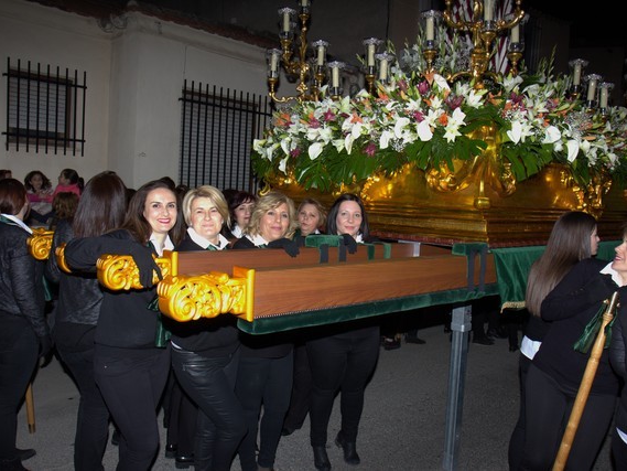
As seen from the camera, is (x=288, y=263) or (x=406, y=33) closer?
(x=288, y=263)

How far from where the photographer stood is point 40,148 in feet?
27.1

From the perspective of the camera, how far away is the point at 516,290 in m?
3.10

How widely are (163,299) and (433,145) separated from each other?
195cm

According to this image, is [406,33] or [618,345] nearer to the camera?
[618,345]

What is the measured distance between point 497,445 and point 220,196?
2768 millimetres

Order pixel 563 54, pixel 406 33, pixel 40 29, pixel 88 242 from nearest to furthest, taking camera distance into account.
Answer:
pixel 88 242 < pixel 40 29 < pixel 406 33 < pixel 563 54

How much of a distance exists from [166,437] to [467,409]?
98.8 inches

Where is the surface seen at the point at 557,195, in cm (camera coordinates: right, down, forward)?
(174, -28, 387)

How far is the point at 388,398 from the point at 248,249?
2.84 meters

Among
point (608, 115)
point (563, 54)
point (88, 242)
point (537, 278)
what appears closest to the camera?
point (88, 242)

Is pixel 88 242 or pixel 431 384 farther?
pixel 431 384

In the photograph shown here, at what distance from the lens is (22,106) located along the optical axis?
321 inches

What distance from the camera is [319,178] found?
3729 millimetres

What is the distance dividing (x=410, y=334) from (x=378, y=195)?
3486mm

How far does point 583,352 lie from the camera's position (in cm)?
240

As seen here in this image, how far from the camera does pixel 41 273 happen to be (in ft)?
11.0

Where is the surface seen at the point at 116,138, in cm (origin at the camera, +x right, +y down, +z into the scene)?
(-321, -158, 882)

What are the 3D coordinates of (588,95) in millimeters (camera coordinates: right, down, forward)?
(2217, -1126, 4365)

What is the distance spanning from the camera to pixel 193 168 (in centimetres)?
977

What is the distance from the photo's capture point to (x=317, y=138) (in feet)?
12.3

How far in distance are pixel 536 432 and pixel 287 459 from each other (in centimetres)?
167

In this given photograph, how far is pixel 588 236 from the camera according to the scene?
112 inches
